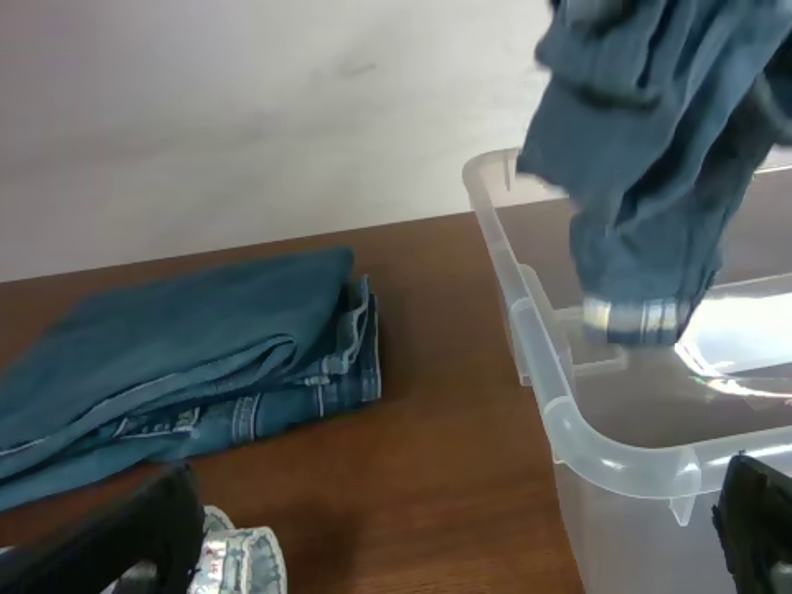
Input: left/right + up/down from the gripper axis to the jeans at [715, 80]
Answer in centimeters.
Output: right: 8.3cm and up: 6.0cm
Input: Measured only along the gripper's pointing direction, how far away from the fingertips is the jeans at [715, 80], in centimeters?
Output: 11.8cm
